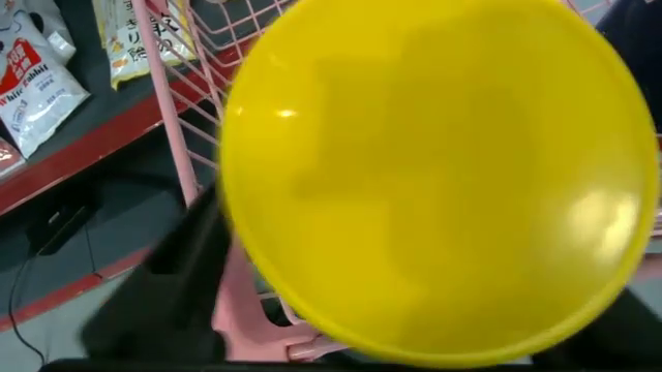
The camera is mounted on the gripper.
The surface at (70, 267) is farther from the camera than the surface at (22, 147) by 45.1 centimeters.
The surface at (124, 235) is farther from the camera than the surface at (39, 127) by 42.4 centimeters.
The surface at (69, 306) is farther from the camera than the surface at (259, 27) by 62.5 centimeters.
